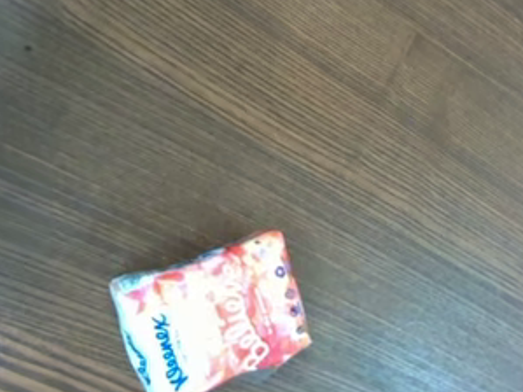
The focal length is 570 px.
Where along the depth axis is the small red-and-white packet near (209,312), counting from the camera?
22.4 cm
Estimate the actual length of the small red-and-white packet near (209,312).
7.2 cm
Estimate the small red-and-white packet near (209,312)'s real width, not how big it looks in the image.
4.8 cm
